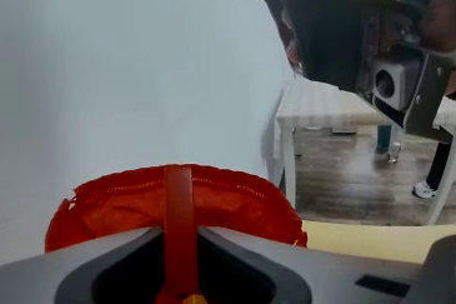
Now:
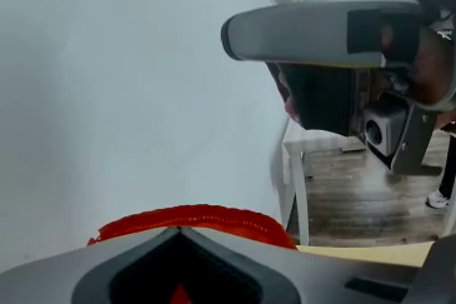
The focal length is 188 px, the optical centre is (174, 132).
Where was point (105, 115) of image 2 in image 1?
[86, 69]
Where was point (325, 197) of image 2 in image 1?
[313, 175]
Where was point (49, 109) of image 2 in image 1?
[23, 59]
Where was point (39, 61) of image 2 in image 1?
[15, 8]
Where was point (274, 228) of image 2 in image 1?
[271, 193]
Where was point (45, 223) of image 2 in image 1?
[18, 184]
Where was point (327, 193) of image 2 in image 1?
[315, 172]
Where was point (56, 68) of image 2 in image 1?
[34, 15]
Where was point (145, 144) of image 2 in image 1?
[130, 103]
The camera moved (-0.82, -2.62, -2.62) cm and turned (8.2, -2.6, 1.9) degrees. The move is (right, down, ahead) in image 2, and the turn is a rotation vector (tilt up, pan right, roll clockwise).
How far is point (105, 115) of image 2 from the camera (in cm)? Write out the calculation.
Same point in image 1: (86, 69)
Lens distortion: too large to triangulate
Estimated depth ≈ 32.0 cm
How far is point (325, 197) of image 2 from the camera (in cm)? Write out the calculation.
Same point in image 1: (313, 175)
Lens distortion: too large to triangulate
Estimated depth ≈ 131.8 cm
